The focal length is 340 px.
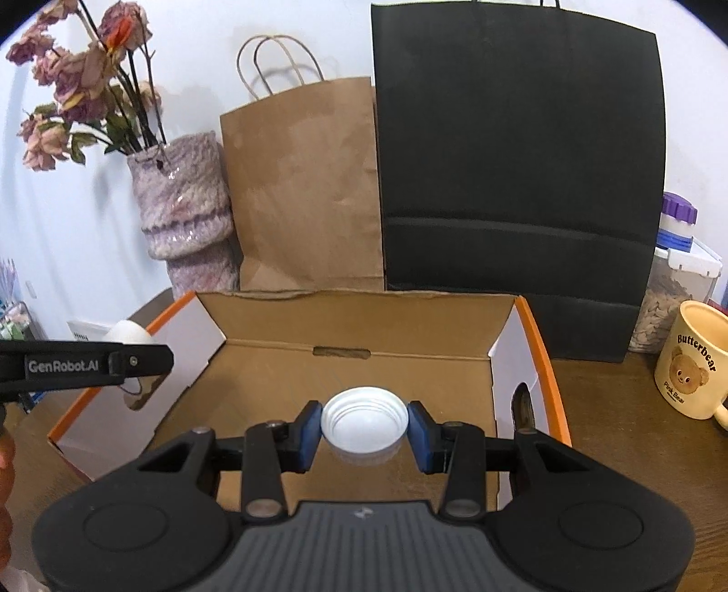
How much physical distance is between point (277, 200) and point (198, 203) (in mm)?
103

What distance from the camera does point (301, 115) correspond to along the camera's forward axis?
0.298 meters

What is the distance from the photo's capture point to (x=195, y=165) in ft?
1.087

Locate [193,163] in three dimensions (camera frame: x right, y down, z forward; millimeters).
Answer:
(-204, -196, 329)

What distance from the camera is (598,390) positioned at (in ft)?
0.829

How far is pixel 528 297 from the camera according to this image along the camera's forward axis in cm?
28.0

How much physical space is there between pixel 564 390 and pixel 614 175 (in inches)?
7.52

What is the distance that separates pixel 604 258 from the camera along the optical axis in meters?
0.235

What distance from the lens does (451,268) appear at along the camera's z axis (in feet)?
0.952

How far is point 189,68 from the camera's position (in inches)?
13.05

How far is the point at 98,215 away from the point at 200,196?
449 millimetres

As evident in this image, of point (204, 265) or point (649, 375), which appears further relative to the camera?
point (204, 265)

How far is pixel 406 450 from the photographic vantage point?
0.231m

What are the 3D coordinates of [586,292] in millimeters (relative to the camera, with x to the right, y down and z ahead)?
(199, -33, 257)

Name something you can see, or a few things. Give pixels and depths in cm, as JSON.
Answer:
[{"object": "white plastic lid", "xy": [364, 421], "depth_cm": 12.1}]

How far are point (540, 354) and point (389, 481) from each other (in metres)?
0.130

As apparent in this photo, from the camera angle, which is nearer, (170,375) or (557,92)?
(557,92)

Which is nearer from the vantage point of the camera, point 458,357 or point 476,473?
point 476,473
